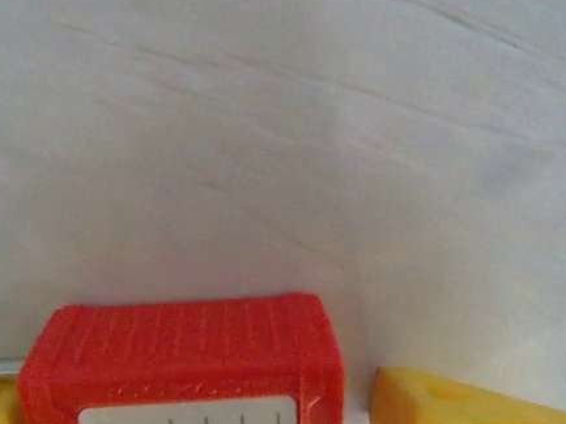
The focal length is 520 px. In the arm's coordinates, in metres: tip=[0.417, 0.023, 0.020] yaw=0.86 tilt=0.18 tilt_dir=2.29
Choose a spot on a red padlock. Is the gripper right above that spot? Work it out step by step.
Red padlock: at (187, 407)
Where the gripper would land: (215, 395)
Error right in the image: about -0.005 m
Error up in the image: about 0.012 m (measured parallel to the ground, though from here the point appears below the landing spot)
Image right, in the arm's axes = (cos(yaw), sin(yaw)) = (cos(0.86), sin(0.86)) = (0.652, 0.758)
Image up, in the arm's axes = (-sin(yaw), cos(yaw)) = (-0.758, 0.652)
Move = error right * image right + error up * image up = -0.005 * (0.652, 0.758) + 0.012 * (-0.758, 0.652) = (-0.012, 0.004) m
New position = tip + move = (0.417, 0.023) + (-0.012, 0.004) = (0.405, 0.027) m
Distance to move = sqrt((-0.012)^2 + 0.004^2) = 0.013 m
Lined up (within 0.02 m)? 0.013 < 0.02, so yes
